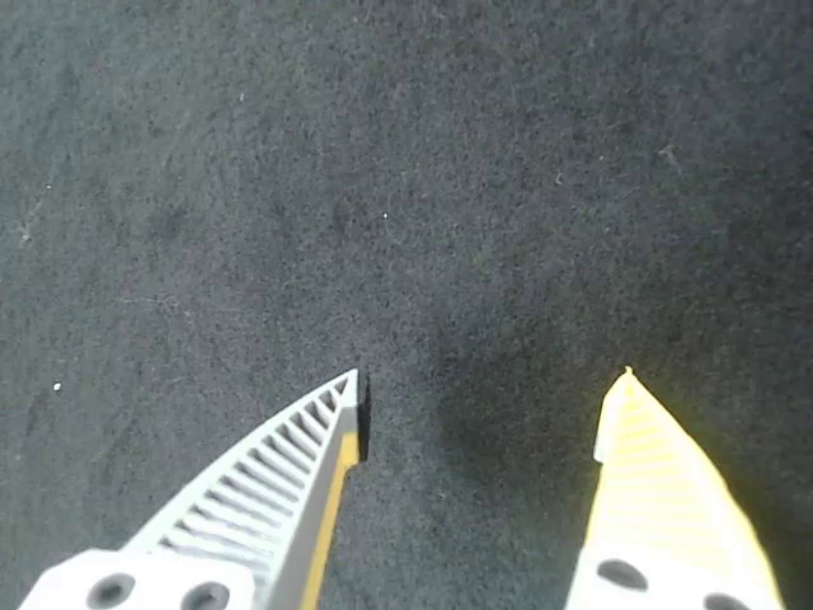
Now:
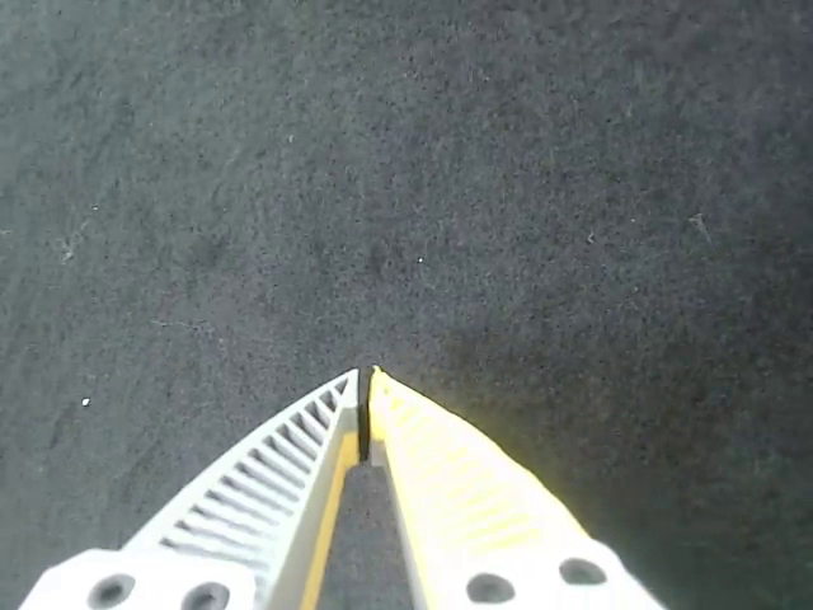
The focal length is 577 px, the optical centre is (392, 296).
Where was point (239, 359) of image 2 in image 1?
[207, 331]
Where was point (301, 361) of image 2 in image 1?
[270, 329]
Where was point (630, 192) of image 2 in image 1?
[597, 127]
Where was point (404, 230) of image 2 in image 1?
[366, 185]
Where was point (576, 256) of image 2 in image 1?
[544, 199]
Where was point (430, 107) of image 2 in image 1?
[383, 52]
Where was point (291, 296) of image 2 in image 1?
[255, 263]
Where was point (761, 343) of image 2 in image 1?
[737, 276]
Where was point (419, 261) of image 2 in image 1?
[384, 216]
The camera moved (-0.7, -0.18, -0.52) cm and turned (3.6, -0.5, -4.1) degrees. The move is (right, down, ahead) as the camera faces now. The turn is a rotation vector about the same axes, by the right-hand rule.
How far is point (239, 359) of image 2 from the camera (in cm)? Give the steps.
In image 1: (207, 331)
Lens distortion: small
Corrected for the turn = (207, 331) rotated by (-3.6, 0.5, 4.1) degrees = (208, 354)
Disparity in x = 208 - 239 = -31 px
Pixels from centre = 208 - 392 = -184 px
Depth = (focal length * move right - pixels from centre * move ahead) / disparity = (577 * (-0.7) - (-184) * (-0.52)) / (-31) = (-403.9 - 95.68) / (-31) = -499.58 / (-31) = 16.1 cm
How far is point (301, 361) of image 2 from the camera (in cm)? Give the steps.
In image 1: (270, 329)
Lens distortion: small
Corrected for the turn = (270, 329) rotated by (-3.6, 0.5, 4.1) degrees = (271, 357)
Disparity in x = 271 - 301 = -30 px
Pixels from centre = 271 - 392 = -121 px
Depth = (focal length * move right - pixels from centre * move ahead) / disparity = (577 * (-0.7) - (-121) * (-0.52)) / (-30) = (-403.9 - 62.92) / (-30) = -466.82 / (-30) = 15.6 cm
